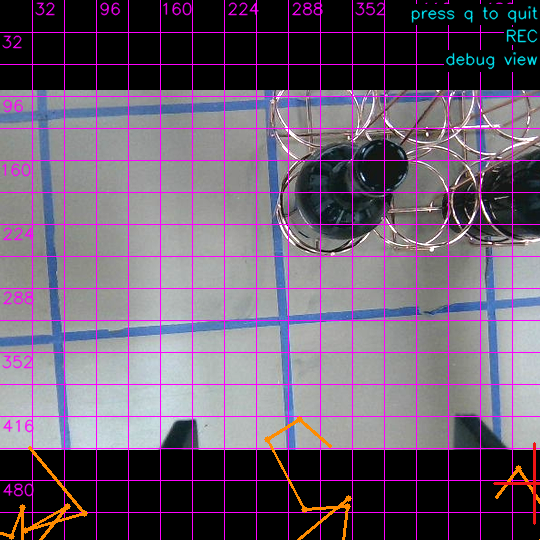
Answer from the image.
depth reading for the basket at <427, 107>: 470 millimetres
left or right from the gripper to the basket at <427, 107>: right
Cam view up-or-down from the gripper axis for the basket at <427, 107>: up
